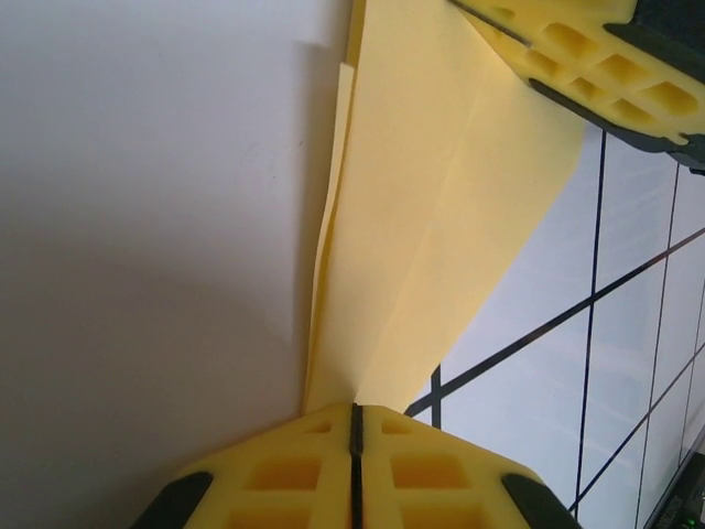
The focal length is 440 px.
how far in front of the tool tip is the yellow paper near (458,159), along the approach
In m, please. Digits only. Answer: 0.039
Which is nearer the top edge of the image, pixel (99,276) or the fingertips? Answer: pixel (99,276)
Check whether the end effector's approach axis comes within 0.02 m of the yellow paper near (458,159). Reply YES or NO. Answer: NO
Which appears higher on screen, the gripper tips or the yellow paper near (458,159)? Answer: the yellow paper near (458,159)
